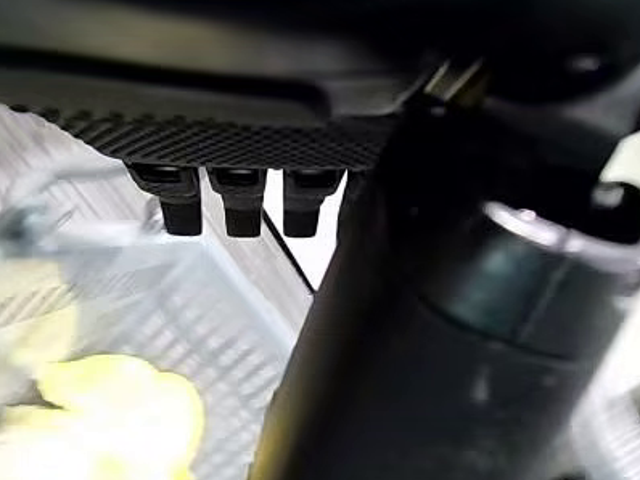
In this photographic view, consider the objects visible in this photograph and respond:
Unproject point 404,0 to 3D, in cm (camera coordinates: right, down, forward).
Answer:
(0.8, -2.2, 4.9)

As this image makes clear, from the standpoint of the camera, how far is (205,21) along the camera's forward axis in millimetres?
52

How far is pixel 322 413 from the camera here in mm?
70

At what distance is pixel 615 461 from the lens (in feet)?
0.65

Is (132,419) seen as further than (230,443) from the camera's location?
No

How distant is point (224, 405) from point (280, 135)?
0.35 meters

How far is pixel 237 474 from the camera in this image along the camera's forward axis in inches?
15.02

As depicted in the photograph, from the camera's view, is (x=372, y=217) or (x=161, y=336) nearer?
(x=372, y=217)

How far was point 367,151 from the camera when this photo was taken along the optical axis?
0.08 m

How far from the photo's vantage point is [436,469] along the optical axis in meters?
0.07

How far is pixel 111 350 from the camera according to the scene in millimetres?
365

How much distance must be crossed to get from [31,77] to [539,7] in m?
0.06

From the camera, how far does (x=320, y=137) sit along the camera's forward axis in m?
0.08

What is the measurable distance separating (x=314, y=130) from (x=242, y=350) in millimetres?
335

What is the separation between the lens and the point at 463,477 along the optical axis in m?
0.07

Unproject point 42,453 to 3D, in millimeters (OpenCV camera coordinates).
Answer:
(-158, 121, 255)

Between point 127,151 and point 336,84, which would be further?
point 127,151

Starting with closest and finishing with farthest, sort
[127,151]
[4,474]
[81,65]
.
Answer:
[81,65]
[127,151]
[4,474]

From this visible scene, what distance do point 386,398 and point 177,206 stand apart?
0.342 ft

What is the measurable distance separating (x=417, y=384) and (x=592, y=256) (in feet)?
0.08

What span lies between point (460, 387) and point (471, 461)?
0.01 meters

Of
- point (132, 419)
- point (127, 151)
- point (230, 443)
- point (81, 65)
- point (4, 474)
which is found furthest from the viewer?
point (230, 443)

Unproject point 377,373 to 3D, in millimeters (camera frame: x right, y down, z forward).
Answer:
(7, 18, 63)
